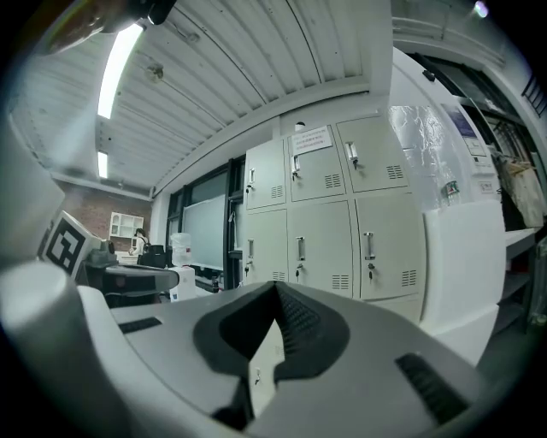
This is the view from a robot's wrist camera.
### Compute the depth of pixel (211, 229) in camera coordinates. Use centimeters. No need to be exact.
213 cm.

### Guess how far pixel (196, 198) is from the lens. Use centimeters. No need to be exact.
270 cm.

### If you measured from the camera, how much farther would pixel (255, 176) be than pixel (297, 143) in centimeters? No need to be exact.
10 cm.

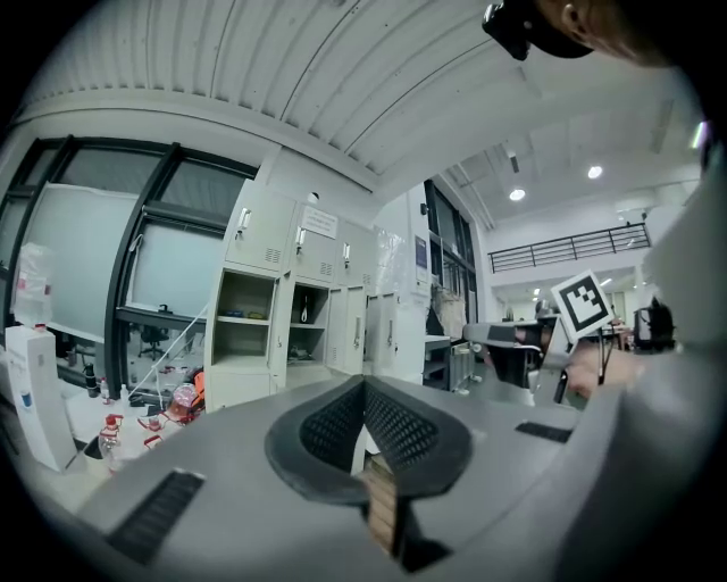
### Compute the depth of pixel (225, 204) in camera coordinates. Use centimeters. No need to be exact.
126 cm.

### Guess how far pixel (211, 227) is from the lens. Use centimeters. No need to be exact.
111 cm.

### If you measured from the camera, how much farther would pixel (501, 197) be than pixel (243, 211) in centimeters? No need to be exact.
348 cm.

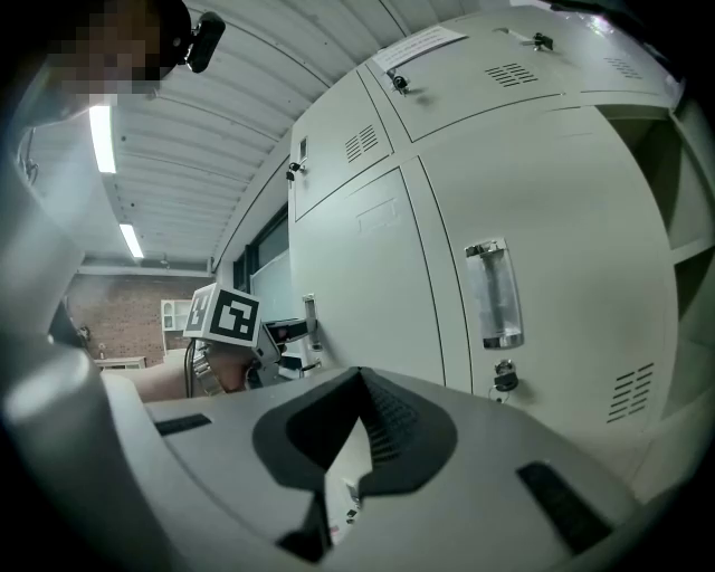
### Compute the depth of pixel (227, 207) in camera coordinates. Use centimeters. No need to be exact.
198 cm.

### Guess how far pixel (258, 238) is from the lens. Use centimeters. No need to be exact.
254 cm.

### If you measured from the camera, how much farther would pixel (273, 306) be than pixel (438, 186) in centimeters? No need to be exact.
193 cm.

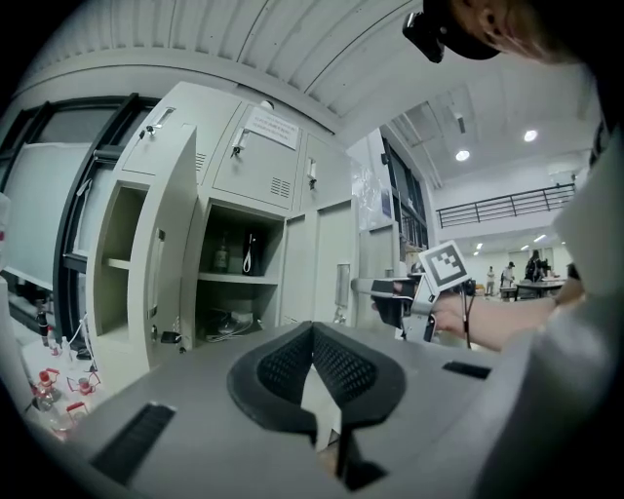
### Compute the depth of pixel (432, 147) in camera coordinates. Use centimeters. No need to be exact.
335 cm.

### Guess how far pixel (328, 287) is from the lens. Use centimeters. No need to be exact.
33 cm.

